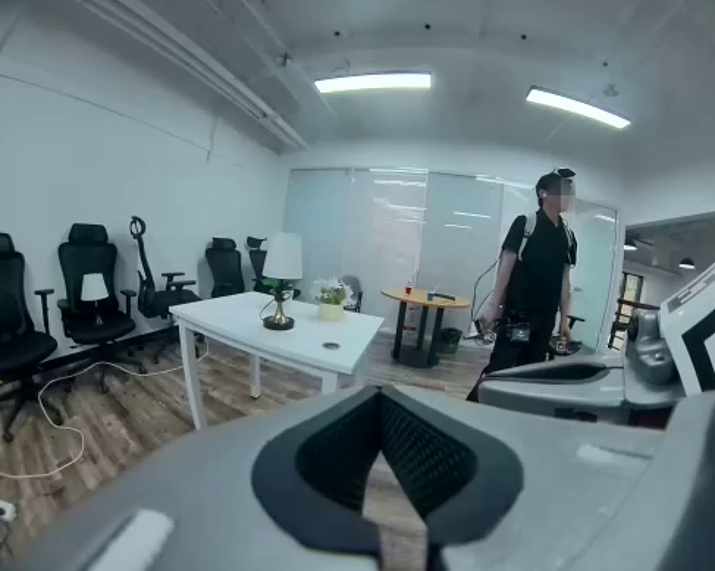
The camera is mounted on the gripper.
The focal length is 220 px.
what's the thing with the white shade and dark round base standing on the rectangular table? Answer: it's a table lamp.
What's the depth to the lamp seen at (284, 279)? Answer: 2.8ft
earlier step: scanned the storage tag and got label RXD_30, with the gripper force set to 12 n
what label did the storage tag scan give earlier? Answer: the storage tag scan gave the label RXD_30.
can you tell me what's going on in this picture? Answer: it's a wide-angle view of an office-like room with chairs along the wall, a couple of tables and a person in dark clothes standing on the right, with parts of a robot or gripper up close.
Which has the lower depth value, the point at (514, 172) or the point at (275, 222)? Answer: the point at (514, 172)
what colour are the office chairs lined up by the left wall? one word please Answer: black
